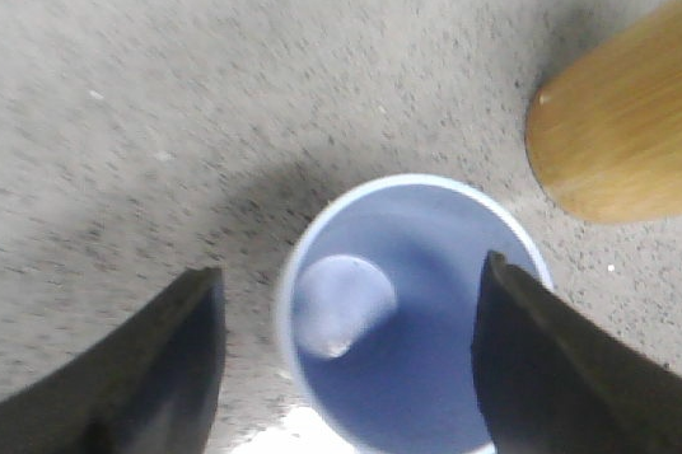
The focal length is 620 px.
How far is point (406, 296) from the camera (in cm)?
25.0
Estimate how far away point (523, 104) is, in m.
0.31
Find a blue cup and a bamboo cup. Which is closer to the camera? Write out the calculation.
Blue cup: at (379, 282), depth ≈ 26.4 cm
Bamboo cup: at (643, 132), depth ≈ 22.2 cm
Compare the depths: 22.2 < 26.4
Closer: bamboo cup
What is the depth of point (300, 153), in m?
0.28
